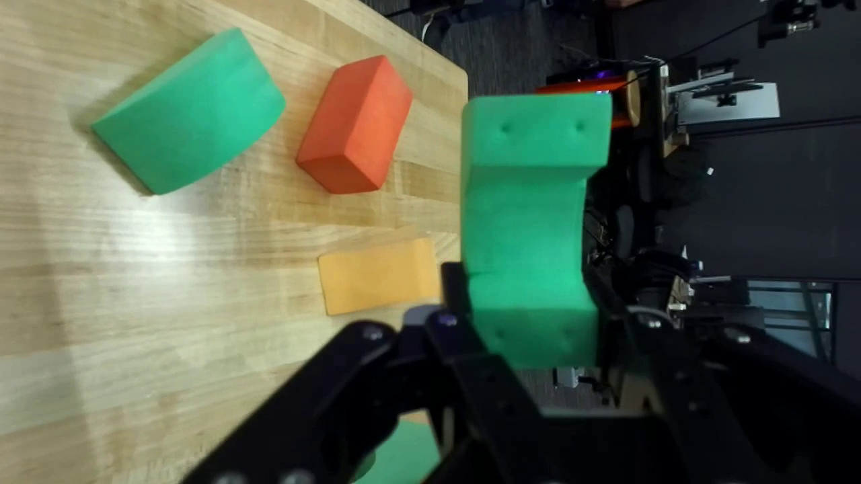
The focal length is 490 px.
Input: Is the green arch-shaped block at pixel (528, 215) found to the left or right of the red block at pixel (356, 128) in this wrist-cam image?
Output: Right
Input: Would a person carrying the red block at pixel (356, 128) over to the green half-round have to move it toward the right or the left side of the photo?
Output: Left
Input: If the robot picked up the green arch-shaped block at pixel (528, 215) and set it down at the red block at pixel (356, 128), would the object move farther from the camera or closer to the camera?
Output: Farther
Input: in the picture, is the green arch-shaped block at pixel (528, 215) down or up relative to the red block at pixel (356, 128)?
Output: Down
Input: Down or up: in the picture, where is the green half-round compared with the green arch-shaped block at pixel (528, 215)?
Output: Up
